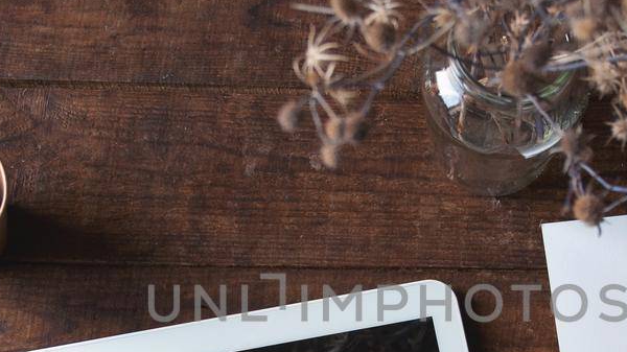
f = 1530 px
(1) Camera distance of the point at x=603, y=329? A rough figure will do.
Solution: About 83 cm
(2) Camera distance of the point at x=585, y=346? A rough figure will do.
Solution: About 83 cm
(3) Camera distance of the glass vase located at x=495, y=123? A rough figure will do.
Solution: About 78 cm
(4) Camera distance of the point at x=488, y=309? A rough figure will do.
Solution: About 83 cm
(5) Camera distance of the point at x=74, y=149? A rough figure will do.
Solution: About 85 cm
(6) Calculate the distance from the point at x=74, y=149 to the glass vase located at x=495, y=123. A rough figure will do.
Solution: About 24 cm
